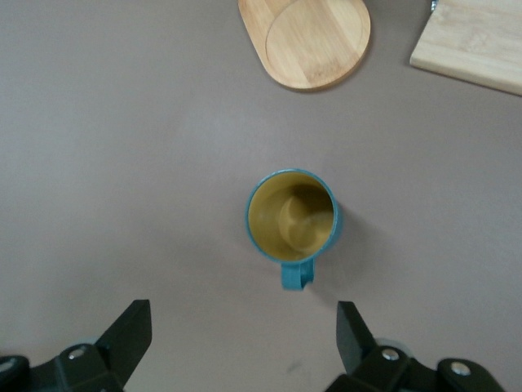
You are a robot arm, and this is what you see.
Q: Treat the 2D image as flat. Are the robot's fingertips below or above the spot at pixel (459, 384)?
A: above
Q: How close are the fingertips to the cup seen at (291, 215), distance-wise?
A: approximately 8.3 inches
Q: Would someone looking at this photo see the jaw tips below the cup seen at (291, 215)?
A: yes
